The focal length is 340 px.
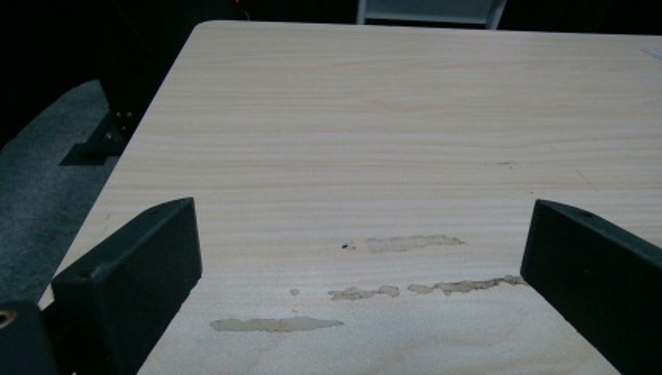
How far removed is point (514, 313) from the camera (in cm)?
13.8

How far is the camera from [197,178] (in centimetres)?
18.6

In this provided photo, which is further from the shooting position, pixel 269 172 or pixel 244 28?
pixel 244 28

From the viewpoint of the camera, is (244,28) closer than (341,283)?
No

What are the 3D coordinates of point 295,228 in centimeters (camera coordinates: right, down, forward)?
(-1.7, 2.0, 16.4)

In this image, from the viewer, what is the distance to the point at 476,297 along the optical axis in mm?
143

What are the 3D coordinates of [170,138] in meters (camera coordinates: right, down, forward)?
(-0.100, -0.031, 0.211)

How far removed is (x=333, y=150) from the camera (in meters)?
0.211

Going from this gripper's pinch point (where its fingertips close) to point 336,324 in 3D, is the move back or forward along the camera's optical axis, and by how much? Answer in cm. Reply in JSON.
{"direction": "forward", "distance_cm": 1.8}

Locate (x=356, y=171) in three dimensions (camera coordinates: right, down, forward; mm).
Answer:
(15, -10, 199)

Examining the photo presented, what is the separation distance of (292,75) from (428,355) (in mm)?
233

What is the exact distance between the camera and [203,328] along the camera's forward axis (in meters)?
0.127

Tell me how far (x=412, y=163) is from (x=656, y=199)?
14.1 centimetres

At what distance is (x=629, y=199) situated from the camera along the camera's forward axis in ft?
0.636

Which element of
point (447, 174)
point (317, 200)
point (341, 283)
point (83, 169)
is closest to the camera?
point (341, 283)

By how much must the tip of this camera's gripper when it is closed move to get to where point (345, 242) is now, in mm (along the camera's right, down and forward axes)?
(-3, 18, 46)

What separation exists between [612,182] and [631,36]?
351 millimetres

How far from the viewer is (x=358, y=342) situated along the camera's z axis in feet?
0.415

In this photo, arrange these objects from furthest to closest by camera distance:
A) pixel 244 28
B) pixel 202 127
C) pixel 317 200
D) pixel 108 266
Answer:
pixel 244 28 > pixel 202 127 > pixel 317 200 > pixel 108 266

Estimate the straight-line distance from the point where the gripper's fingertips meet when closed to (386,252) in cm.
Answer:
5.1

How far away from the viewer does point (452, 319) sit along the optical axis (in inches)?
5.31

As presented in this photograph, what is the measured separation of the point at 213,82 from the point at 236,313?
0.198 metres

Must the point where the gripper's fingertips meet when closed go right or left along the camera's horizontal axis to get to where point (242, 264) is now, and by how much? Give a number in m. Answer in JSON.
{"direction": "left", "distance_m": 0.048}

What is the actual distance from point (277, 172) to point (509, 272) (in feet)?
0.419

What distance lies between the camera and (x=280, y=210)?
173 mm

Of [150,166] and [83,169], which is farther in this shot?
[83,169]

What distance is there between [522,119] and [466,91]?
51 mm
